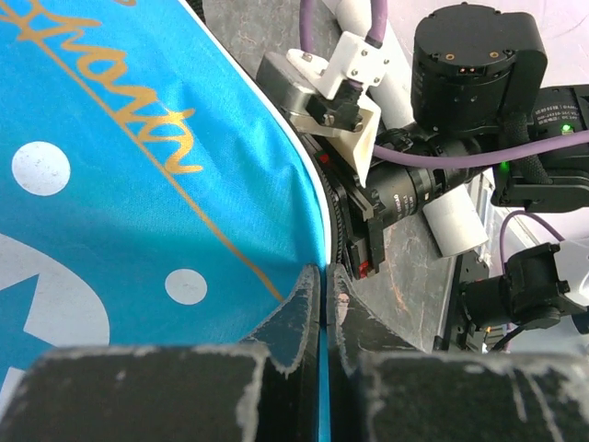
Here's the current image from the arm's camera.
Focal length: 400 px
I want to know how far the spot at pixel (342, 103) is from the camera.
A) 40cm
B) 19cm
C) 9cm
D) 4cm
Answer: B) 19cm
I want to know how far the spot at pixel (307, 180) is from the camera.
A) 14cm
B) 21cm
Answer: A) 14cm
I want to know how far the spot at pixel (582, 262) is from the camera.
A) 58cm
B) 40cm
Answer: B) 40cm
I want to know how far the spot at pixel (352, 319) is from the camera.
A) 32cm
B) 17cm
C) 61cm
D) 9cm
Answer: D) 9cm
